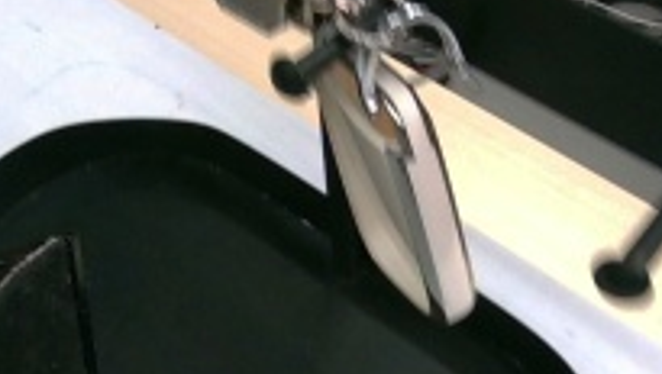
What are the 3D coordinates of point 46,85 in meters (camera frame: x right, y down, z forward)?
(-0.154, -0.055, 0.390)

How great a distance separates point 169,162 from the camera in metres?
0.350

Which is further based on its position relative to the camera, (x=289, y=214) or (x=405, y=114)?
(x=289, y=214)

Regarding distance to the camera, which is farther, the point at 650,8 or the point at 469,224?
the point at 650,8

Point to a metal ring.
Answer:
[385,11]

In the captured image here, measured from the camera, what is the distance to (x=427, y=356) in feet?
0.946

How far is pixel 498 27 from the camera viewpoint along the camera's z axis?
140 mm

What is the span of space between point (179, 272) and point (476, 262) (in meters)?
0.135

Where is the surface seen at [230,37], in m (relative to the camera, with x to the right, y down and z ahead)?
(-0.062, -0.093, 0.446)

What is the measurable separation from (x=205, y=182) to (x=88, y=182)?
0.056 m

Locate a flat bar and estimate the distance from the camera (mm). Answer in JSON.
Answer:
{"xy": [569, 40], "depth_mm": 131}

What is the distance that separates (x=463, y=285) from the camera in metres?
0.171

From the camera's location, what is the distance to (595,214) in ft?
1.182

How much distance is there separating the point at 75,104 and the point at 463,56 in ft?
0.930

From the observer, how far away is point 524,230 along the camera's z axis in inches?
13.93

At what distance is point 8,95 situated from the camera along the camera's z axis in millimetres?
385

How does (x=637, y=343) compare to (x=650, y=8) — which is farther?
(x=650, y=8)

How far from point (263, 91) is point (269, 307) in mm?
153

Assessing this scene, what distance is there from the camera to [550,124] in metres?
1.262
